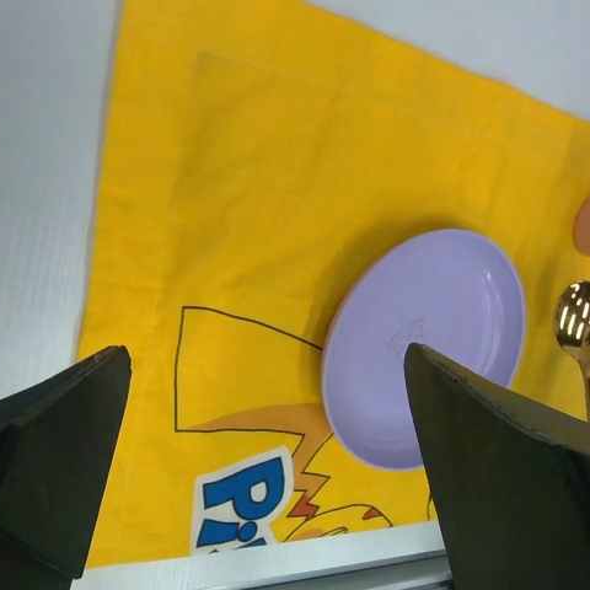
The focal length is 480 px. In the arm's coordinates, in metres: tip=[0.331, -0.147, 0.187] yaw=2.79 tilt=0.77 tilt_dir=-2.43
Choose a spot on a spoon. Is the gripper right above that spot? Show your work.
Spoon: at (584, 314)
Going straight down, the gripper lands at: (152, 275)
Gap right in the image ≈ 0.327 m
Gap up in the image ≈ -0.045 m
Image right, in the arm's axes = (cos(yaw), sin(yaw)) = (cos(2.79), sin(2.79)) = (-0.939, 0.344)
Image up, in the arm's axes = (-sin(yaw), cos(yaw)) = (-0.344, -0.939)
Move = gap right × image right + gap up × image up = 0.327 × (-0.939, 0.344) + (-0.045) × (-0.344, -0.939) = (-0.292, 0.155) m
New position = tip + move = (0.331, -0.147) + (-0.292, 0.155) = (0.039, 0.008) m
Distance to move = √((-0.292)² + 0.155²) = 0.331 m
Lined up (within 0.02 m)? 0.331 ≥ 0.02, so no
